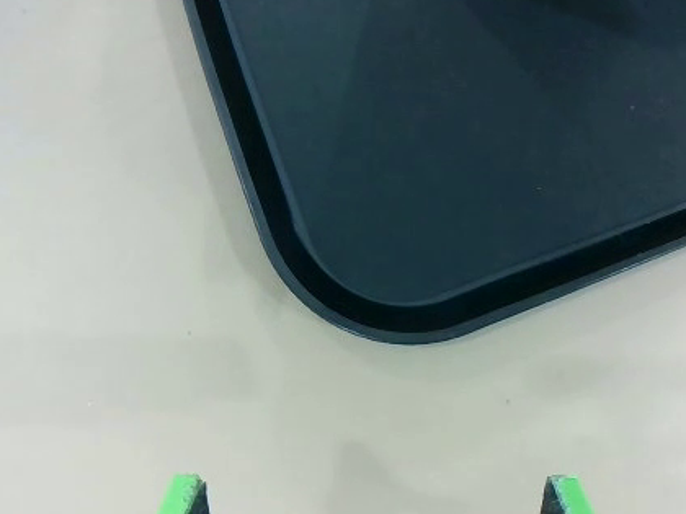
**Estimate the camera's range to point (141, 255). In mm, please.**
From the viewpoint of this photo, point (141, 255) is 237 mm away.

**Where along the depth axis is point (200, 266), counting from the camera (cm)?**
Measured from the camera, point (200, 266) is 23.8 cm away.

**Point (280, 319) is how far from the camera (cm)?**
Relative to the camera, point (280, 319) sits at a depth of 23.8 cm.

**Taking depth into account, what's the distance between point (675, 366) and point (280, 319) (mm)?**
The distance separating point (675, 366) and point (280, 319) is roughly 184 mm.

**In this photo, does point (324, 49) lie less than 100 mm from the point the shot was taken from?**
nope

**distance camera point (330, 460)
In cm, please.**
Measured from the camera, point (330, 460) is 23.4 cm away.

